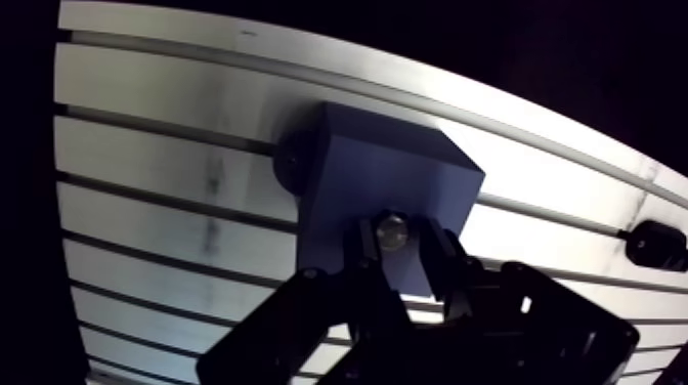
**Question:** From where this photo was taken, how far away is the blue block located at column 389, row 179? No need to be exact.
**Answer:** The depth is 17 cm.

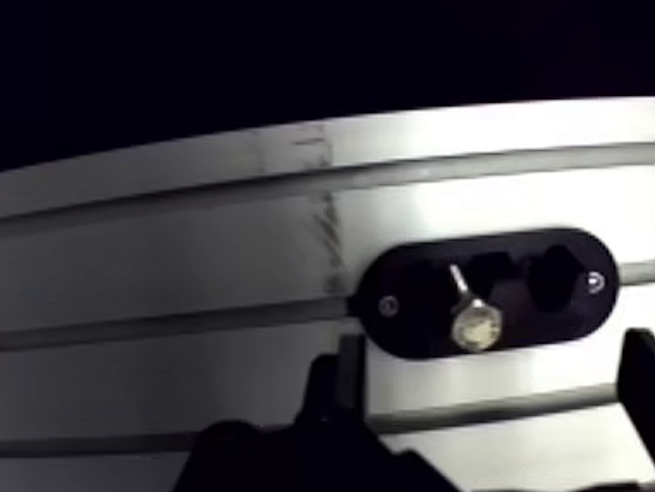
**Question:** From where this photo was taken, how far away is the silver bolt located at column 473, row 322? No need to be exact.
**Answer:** The depth is 21 cm.

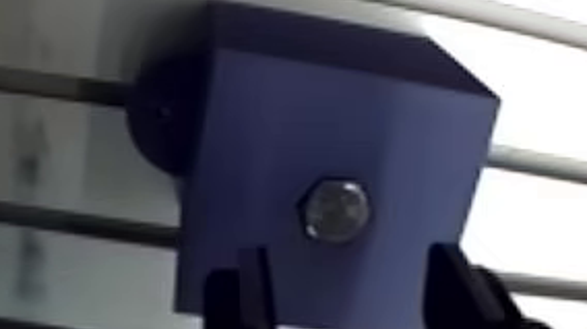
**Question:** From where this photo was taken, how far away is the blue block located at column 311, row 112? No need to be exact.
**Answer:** The depth is 20 cm.

